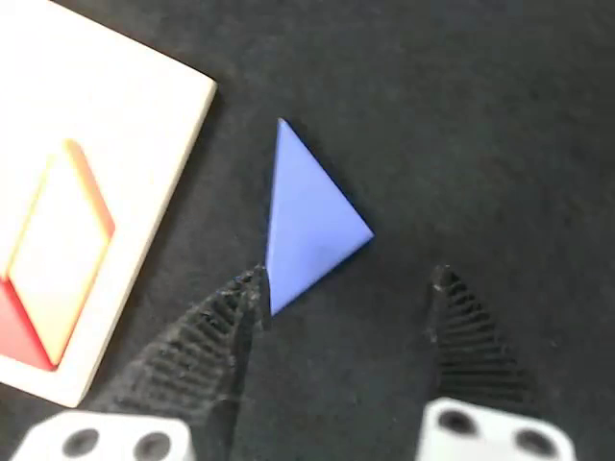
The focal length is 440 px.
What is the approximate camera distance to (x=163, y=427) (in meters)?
0.075

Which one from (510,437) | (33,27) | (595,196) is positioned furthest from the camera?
(595,196)

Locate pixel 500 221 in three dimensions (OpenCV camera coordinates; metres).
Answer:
(0.071, -0.001, 0.157)

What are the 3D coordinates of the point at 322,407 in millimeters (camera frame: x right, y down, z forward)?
(8, 70, 167)

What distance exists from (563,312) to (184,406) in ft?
0.481

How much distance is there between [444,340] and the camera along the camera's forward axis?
98 mm

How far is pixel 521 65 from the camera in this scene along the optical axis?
0.489ft

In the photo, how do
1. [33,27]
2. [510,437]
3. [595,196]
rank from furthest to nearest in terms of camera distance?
[595,196] > [33,27] > [510,437]

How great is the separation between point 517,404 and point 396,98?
10.2cm

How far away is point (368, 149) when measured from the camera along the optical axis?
0.151 meters

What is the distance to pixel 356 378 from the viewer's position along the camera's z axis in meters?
0.165

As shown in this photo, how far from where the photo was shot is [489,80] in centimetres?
14.9

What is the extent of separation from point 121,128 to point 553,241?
155 millimetres

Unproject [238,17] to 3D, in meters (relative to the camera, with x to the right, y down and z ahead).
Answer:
(-0.020, -0.066, 0.141)

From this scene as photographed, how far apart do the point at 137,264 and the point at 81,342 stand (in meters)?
0.034

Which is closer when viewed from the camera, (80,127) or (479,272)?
(80,127)

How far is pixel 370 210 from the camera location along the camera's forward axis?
15.4cm

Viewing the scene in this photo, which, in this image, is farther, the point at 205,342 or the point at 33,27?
the point at 33,27

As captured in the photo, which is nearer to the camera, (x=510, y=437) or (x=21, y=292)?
(x=510, y=437)

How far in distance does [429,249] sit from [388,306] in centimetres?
2.6

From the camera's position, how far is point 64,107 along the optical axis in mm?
139

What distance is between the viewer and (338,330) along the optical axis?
161 millimetres
